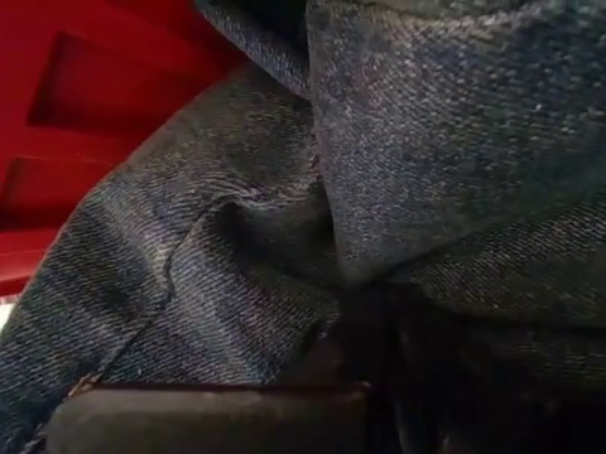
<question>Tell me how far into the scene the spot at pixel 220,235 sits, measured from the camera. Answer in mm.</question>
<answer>about 105 mm</answer>
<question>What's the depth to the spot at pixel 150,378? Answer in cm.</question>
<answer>about 11.3 cm</answer>
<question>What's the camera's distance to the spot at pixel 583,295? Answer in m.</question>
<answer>about 0.088 m</answer>
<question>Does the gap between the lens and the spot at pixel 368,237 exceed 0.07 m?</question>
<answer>yes</answer>
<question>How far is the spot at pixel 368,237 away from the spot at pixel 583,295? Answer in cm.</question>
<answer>about 5.1 cm</answer>
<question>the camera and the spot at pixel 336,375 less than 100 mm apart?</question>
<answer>yes</answer>
